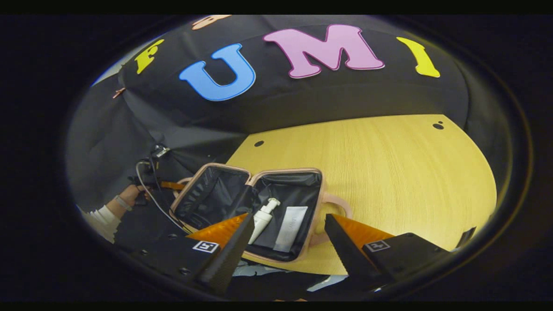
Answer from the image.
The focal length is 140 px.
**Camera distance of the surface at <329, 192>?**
13.5 inches

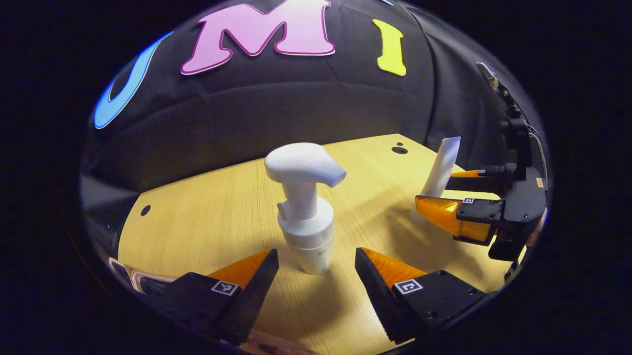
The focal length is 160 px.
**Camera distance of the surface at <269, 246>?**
9.0 inches

